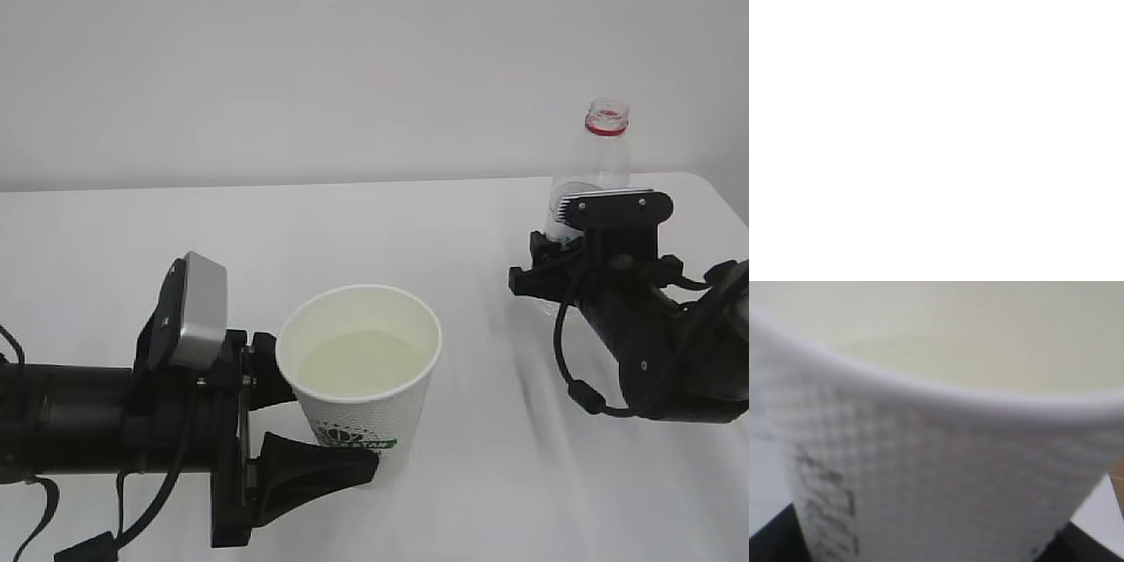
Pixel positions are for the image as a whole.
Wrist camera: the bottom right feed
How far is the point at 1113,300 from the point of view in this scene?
0.10 metres

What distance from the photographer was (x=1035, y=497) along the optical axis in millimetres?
69

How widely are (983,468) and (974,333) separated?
3.06 inches

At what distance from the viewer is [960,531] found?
0.07 meters

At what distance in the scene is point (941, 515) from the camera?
7.0cm

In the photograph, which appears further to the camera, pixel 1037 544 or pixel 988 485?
pixel 1037 544

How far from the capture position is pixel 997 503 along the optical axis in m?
0.07

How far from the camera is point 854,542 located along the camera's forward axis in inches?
3.20

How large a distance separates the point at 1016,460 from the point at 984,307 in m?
0.08

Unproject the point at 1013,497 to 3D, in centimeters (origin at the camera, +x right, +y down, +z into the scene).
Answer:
(1.3, 1.3, 6.8)

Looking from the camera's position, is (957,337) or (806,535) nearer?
(806,535)

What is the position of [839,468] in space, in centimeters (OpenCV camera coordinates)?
(-1.7, 0.8, 6.9)

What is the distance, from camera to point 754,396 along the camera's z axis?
35.0cm

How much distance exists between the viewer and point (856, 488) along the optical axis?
0.231 feet

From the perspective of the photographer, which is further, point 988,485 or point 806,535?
point 806,535

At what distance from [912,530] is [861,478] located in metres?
0.01

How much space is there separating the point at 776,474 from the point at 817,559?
0.20m
